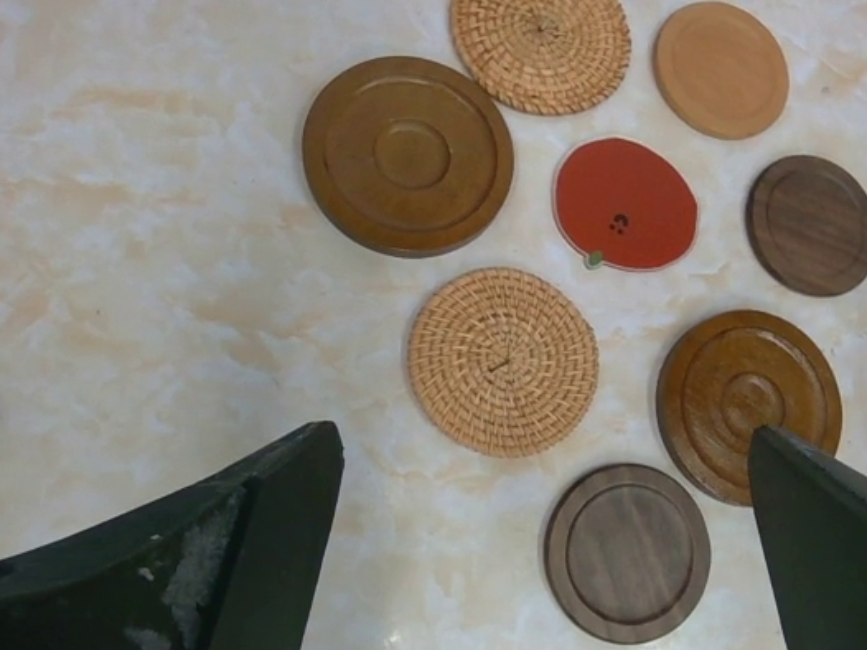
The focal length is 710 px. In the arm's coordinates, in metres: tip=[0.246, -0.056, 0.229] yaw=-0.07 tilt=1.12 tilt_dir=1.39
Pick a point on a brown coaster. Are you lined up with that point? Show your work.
Brown coaster: at (407, 146)
Spot straight below the gripper: (434, 492)
Error right in the image ≈ -0.023 m
Error up in the image ≈ 0.178 m
Image right, in the arm's axes = (cos(yaw), sin(yaw)) = (cos(-0.07), sin(-0.07)) = (0.998, -0.070)
Image up, in the arm's axes = (-sin(yaw), cos(yaw)) = (0.070, 0.998)
Move = error right · image right + error up · image up = -0.023 · (0.998, -0.070) + 0.178 · (0.070, 0.998) = (-0.010, 0.179) m
Target = tip + move = (0.246, -0.056) + (-0.010, 0.179) = (0.236, 0.123) m
Length of the move = √((-0.010)² + 0.179²) = 0.179 m
Lined up (within 0.02 m)? 0.179 ≥ 0.02, so no
